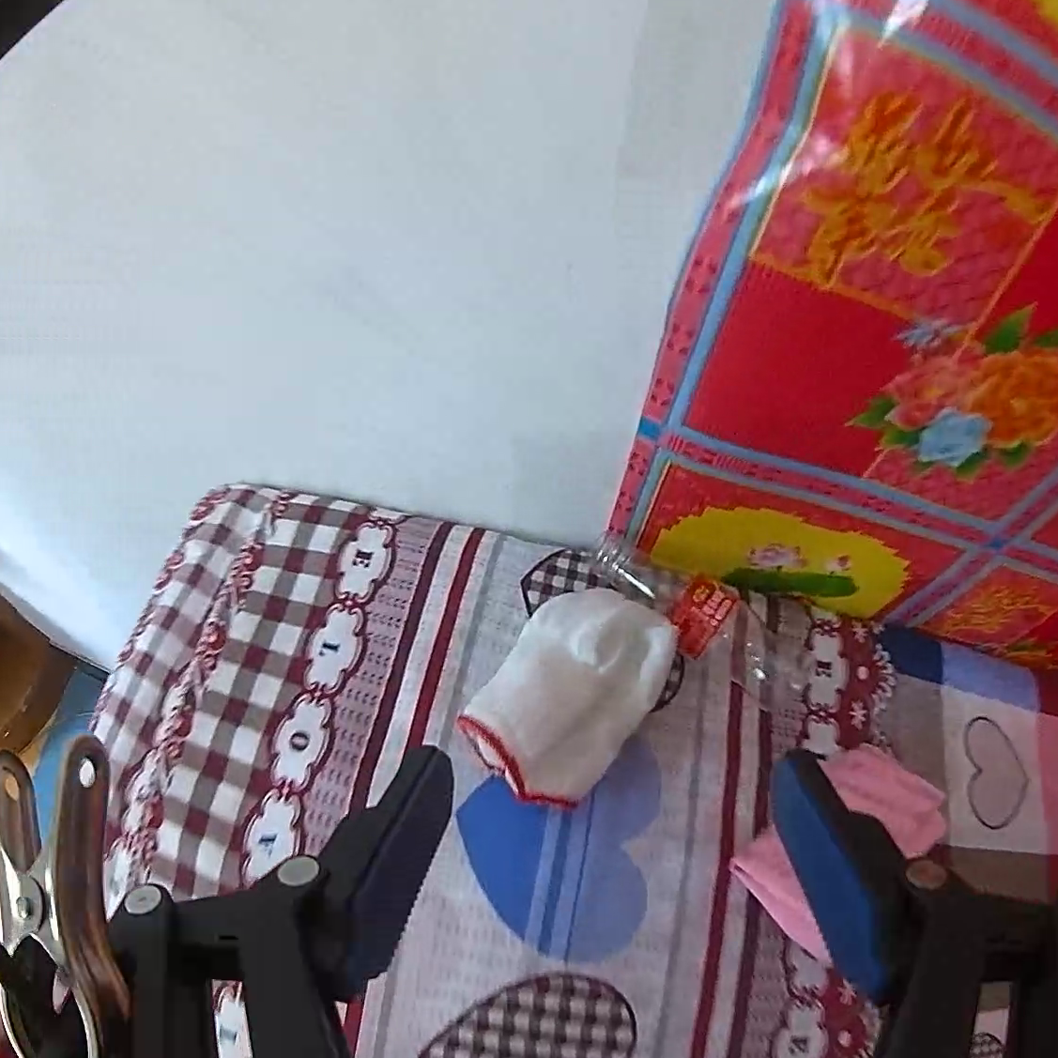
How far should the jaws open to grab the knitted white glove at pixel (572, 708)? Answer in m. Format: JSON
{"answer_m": 0.049}

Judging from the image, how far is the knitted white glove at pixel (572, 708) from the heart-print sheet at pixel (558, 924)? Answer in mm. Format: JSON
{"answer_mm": 71}

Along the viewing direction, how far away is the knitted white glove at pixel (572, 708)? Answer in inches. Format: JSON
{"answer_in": 7.1}

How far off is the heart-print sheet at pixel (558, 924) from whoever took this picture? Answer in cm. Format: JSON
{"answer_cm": 16.3}

